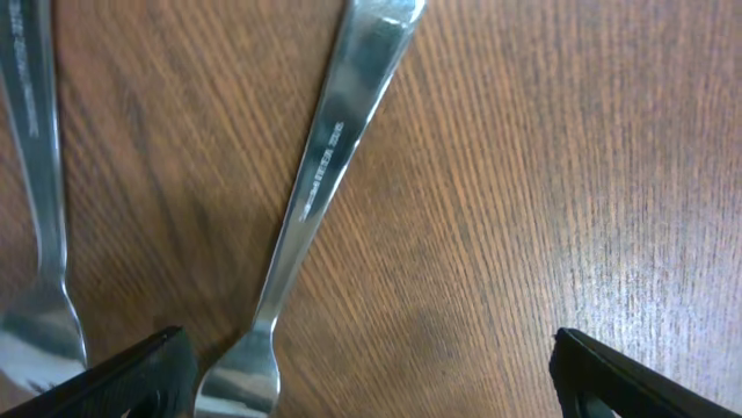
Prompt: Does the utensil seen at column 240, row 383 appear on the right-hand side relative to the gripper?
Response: no

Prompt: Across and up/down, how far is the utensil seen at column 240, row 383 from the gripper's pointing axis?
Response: You'd move 44 millimeters left and 38 millimeters down.

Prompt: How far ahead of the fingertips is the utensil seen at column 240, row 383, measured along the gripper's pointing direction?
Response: 20 millimeters in the pointing direction.

